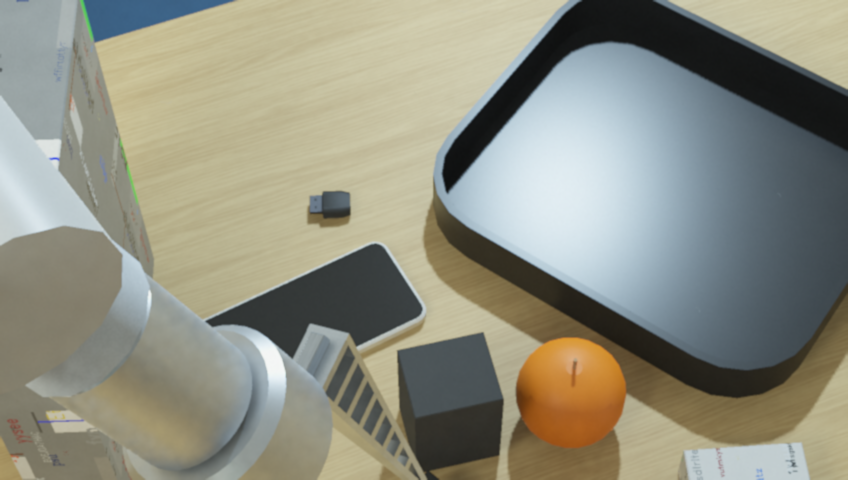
Operator: Which one is more distant from the lens: the block at pixel (x=450, y=401) or the plug at pixel (x=331, y=204)?
Robot: the plug
Operator: How far into the scene is pixel (x=677, y=70), counting from the camera (meters)?
Robot: 1.156 m
Operator: Distance of pixel (x=644, y=9) from the lens (meters)?
Robot: 1.160 m
Operator: 1.6 m: is pixel (x=637, y=373) farther than that from the camera? (yes/no)
Robot: no
